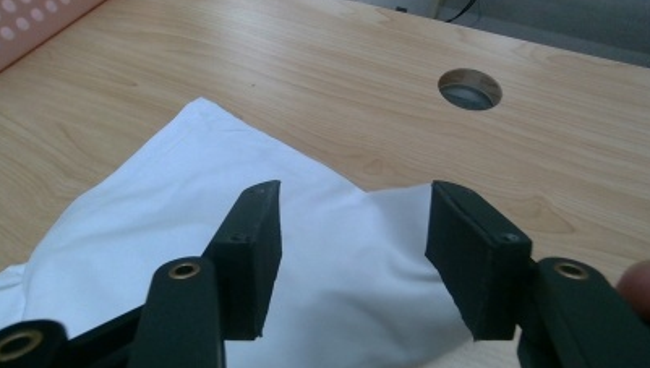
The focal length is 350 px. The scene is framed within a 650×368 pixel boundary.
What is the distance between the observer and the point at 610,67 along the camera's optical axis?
293mm

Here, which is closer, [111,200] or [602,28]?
[111,200]

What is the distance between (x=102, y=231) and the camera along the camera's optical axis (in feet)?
0.693

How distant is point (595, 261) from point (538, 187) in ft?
0.175

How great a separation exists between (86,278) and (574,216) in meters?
0.288

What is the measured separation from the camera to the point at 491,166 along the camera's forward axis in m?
0.236

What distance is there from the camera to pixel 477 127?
256 mm

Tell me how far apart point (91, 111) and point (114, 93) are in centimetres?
2.2

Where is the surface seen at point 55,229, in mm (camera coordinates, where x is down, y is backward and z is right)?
(27, -212, -162)

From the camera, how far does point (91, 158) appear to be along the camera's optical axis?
0.796 feet

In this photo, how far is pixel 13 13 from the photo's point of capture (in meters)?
0.288

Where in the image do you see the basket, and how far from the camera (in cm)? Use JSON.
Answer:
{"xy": [33, 23], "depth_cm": 30.2}

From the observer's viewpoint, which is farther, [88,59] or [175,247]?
[88,59]

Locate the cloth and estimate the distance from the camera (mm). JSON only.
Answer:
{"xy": [177, 206], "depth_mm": 220}

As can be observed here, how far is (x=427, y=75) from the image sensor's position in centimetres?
28.8

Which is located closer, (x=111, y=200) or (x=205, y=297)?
(x=205, y=297)

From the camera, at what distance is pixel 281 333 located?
17.8 centimetres

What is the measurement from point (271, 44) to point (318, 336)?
24.7 cm

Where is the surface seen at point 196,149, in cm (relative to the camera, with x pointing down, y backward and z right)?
(-2.4, -24.6, -8.9)
